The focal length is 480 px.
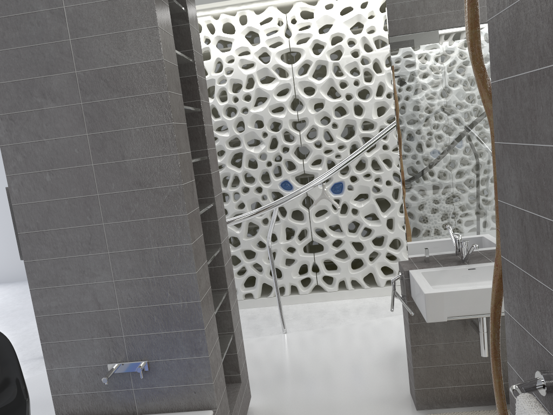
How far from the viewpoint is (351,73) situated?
19.4 ft

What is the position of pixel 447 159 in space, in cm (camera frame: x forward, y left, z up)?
(268, -96, 27)

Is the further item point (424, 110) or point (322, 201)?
point (322, 201)

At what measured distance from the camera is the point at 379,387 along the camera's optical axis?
309 centimetres

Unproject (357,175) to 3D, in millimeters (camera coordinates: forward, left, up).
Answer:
(4961, -842, 327)

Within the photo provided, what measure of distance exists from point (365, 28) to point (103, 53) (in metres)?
3.34

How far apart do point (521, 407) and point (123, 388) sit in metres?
1.88

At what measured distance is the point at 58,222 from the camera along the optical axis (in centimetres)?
216

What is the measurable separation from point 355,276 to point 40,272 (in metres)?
3.53

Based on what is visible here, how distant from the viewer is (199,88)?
2.59 metres

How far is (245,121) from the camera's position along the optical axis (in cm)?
497

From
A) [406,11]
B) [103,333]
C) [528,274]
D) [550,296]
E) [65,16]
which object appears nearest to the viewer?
[550,296]

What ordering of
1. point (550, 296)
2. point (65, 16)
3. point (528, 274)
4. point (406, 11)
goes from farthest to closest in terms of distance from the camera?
1. point (406, 11)
2. point (65, 16)
3. point (528, 274)
4. point (550, 296)

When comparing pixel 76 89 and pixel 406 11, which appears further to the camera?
pixel 406 11

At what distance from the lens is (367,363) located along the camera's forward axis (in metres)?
3.42

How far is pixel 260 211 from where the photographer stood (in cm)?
379

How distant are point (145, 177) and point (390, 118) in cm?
556

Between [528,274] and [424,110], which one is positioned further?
[424,110]

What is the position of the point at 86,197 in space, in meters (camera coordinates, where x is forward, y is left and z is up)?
(2.13, 0.85, 0.04)

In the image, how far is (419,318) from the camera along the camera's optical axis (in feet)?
8.88

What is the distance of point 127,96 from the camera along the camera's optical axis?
205 cm

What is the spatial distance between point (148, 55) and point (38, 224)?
91cm

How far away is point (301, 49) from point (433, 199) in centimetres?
269
